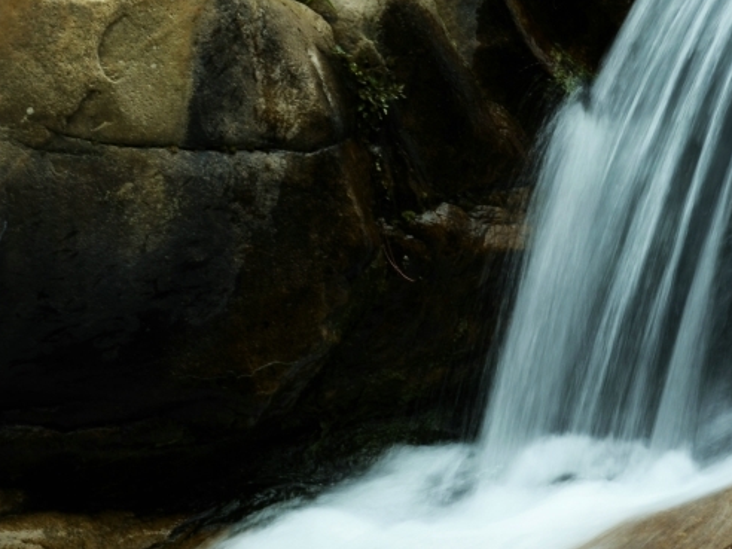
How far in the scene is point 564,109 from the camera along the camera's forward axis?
6.33m

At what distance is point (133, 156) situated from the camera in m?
4.66

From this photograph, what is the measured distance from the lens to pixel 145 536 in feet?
16.8

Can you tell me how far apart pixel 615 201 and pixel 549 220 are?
1.17ft

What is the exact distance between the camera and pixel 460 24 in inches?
250

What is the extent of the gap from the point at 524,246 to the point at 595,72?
119 centimetres

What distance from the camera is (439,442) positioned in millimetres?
5805

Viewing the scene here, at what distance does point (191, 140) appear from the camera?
4786 mm

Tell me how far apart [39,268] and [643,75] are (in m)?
3.26

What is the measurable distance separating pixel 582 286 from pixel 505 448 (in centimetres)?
88

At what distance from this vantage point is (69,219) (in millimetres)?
4572

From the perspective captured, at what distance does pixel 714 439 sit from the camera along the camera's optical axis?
16.4ft

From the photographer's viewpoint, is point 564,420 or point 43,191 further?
point 564,420

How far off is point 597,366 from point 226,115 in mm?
2093

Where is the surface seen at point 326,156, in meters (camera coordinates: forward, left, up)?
(5.26, 0.17, 0.52)

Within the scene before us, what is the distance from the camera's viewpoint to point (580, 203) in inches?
234

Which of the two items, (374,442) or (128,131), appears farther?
(374,442)

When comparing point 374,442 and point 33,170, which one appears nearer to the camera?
point 33,170

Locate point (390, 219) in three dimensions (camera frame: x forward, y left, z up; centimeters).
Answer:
(559, -12, 26)

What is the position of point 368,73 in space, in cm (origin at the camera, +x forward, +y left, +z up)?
(558, -1, 95)

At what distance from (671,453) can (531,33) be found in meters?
2.58
